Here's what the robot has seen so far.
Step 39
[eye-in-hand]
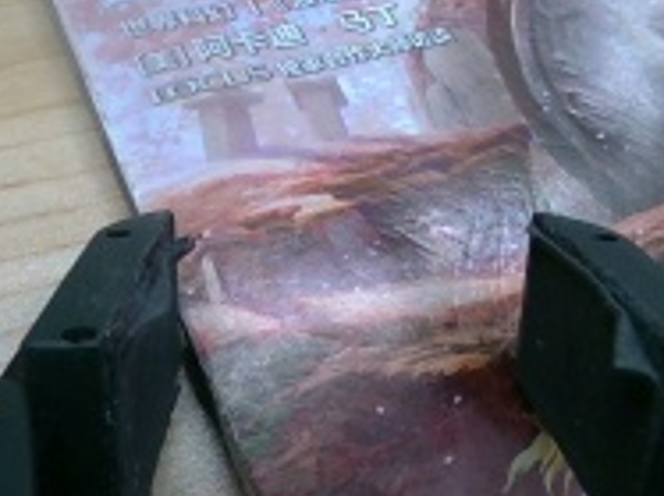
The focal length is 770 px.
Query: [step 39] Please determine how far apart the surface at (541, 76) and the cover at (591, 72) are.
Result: around 0.009 meters
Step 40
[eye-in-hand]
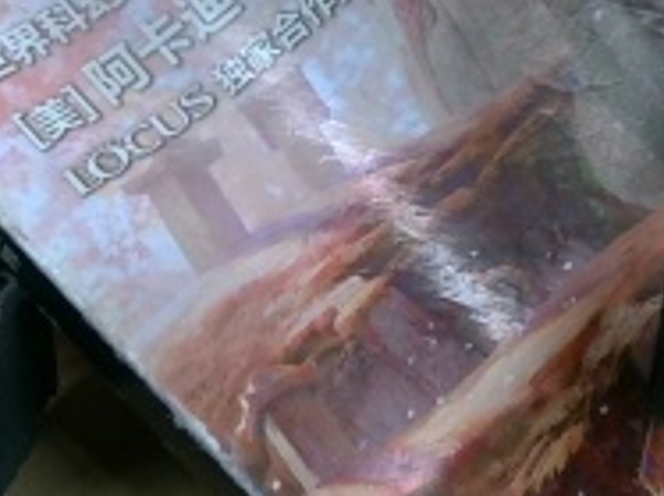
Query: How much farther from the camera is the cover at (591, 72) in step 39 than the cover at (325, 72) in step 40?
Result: 0.043 meters
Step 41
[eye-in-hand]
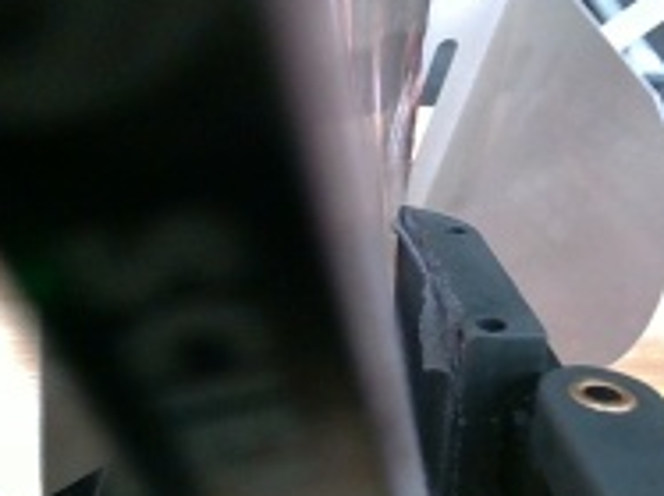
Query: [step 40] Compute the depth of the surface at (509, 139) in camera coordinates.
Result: around 0.100 meters
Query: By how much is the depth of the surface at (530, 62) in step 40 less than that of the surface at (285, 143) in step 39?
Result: 0.028 meters
